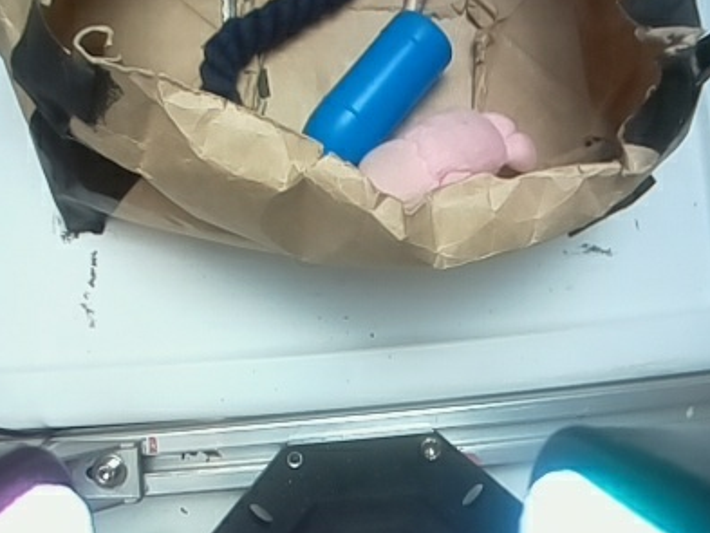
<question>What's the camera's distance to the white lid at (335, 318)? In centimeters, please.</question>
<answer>27.0 cm</answer>
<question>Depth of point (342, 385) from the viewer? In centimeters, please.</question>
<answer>26.8 cm</answer>
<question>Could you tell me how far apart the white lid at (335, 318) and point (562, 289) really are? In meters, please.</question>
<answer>0.105 m</answer>
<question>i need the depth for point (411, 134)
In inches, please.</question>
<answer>10.3 in</answer>
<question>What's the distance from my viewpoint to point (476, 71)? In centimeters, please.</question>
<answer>28.1 cm</answer>
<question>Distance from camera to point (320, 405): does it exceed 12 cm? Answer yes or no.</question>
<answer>Yes</answer>
